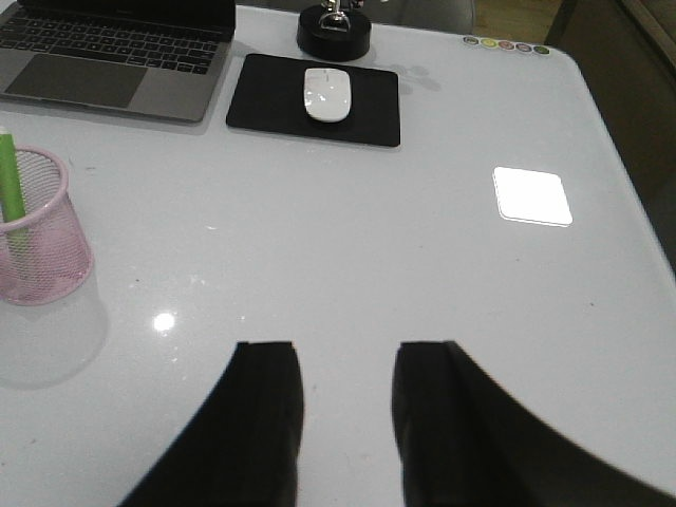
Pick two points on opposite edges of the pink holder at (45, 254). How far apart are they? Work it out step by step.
True size ~ 12.2 cm
Edge pixels: (46, 152), (46, 302)
Size in pixels = 302 - 152 = 150 px
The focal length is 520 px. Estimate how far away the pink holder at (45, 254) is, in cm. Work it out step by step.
Depth = focal length * true size / size in pixels = 520 * 12.2 / 150 = 42.3 cm
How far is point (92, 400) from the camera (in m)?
0.386
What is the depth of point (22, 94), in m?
0.590
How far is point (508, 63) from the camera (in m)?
0.776
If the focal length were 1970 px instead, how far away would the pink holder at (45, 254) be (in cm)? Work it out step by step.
Depth = focal length * true size / size in pixels = 1970 * 12.2 / 150 = 160.2 cm
